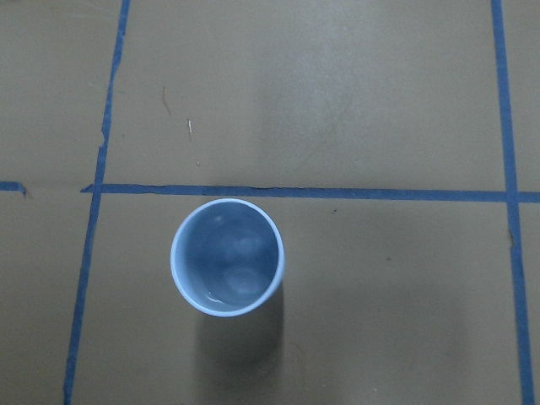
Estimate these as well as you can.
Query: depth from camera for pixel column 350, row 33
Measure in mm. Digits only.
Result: 407
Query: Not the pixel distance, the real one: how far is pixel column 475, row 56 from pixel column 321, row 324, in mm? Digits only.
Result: 302
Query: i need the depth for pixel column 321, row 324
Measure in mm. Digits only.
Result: 349
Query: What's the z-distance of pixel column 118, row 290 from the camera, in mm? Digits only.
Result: 375
